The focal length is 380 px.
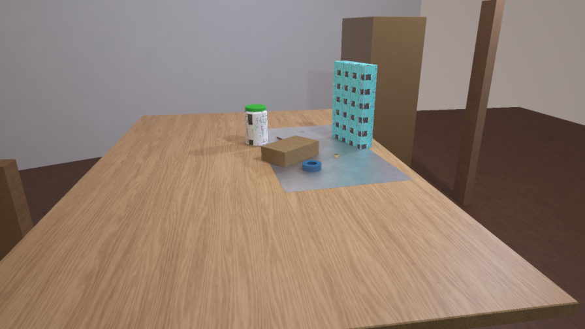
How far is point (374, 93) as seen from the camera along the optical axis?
4.489ft

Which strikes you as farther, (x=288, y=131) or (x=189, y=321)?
(x=288, y=131)

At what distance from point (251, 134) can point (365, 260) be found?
31.73 inches

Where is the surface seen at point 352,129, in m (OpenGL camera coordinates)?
(0.227, 0.131, -1.440)

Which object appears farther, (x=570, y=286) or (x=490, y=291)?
(x=570, y=286)

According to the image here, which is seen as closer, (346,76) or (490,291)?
(490,291)

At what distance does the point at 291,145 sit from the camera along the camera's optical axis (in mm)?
1297

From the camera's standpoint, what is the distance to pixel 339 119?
1.515 metres

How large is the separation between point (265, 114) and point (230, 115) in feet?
1.910

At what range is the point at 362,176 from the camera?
3.824 feet

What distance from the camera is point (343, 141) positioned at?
4.951ft

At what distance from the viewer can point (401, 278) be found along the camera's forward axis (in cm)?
69.8

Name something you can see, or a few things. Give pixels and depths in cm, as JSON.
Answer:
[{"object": "box", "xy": [354, 102], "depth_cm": 140.6}, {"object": "jar", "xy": [256, 125], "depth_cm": 142.2}]

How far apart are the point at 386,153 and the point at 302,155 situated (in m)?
0.314

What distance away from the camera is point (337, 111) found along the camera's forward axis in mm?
1519

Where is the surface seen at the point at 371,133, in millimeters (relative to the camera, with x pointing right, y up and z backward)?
(291, 115, -1418)

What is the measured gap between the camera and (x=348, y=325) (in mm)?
590

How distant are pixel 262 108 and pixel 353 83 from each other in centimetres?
34.3
